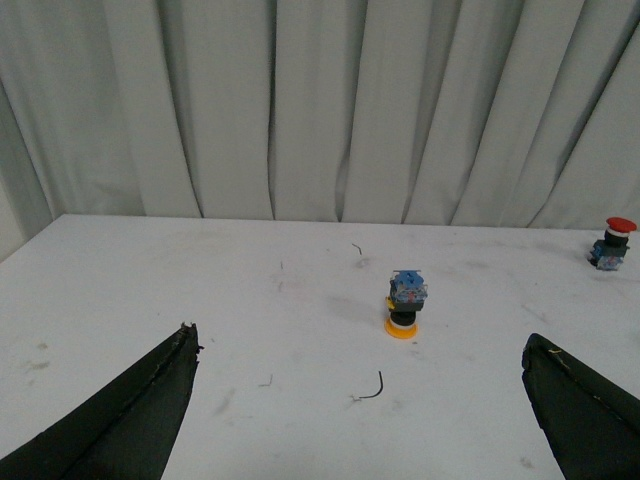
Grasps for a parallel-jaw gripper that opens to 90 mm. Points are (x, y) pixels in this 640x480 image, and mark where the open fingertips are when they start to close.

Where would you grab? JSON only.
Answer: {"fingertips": [[380, 300], [429, 298]]}

